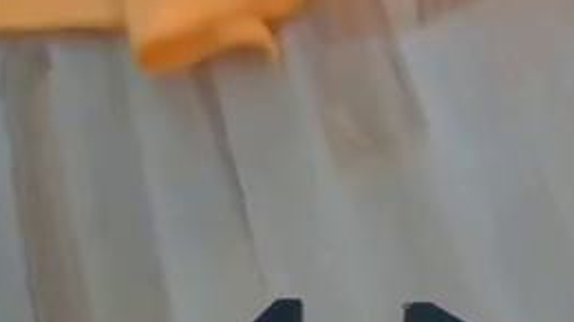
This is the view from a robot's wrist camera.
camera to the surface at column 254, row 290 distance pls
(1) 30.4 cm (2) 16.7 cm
(1) 30.4 cm
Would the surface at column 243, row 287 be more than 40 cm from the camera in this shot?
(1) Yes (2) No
(2) No
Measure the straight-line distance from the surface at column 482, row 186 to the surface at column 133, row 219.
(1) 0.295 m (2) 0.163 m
(2) 0.163 m
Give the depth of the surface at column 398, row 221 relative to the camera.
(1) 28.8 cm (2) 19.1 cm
(1) 28.8 cm
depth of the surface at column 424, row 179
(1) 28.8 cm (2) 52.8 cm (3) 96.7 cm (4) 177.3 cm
(1) 28.8 cm
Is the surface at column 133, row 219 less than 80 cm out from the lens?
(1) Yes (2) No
(1) Yes
